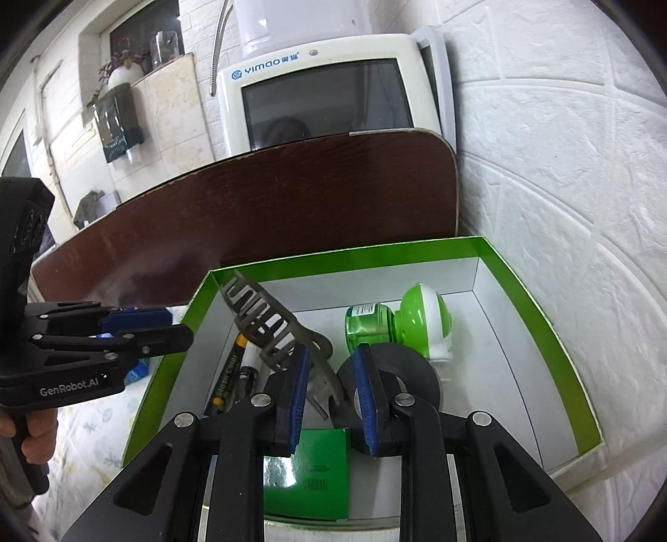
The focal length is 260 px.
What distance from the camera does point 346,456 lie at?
0.12m

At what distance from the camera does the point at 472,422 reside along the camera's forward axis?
63mm

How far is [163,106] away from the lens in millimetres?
530

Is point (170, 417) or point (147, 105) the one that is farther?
point (147, 105)

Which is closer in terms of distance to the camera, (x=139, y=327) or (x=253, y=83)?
(x=139, y=327)

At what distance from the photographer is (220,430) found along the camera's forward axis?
67 mm

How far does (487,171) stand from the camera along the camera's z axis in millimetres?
179

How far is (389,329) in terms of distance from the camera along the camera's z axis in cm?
18.6

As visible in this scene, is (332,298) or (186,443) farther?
(332,298)

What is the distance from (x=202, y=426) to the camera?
0.217ft

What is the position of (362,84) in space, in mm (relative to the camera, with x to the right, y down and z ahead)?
(30, -195, 192)

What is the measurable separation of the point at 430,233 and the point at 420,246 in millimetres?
17

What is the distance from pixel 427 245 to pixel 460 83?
171 millimetres

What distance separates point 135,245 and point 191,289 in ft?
0.31

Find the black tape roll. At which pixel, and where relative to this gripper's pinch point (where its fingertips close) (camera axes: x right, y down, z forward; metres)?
[422,372], offset (0.054, 0.016, 0.012)

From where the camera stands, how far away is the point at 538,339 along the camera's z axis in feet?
0.44

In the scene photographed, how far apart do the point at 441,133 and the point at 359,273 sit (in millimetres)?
168

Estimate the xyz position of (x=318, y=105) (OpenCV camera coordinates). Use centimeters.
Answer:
(-1.3, -17.3, 20.4)
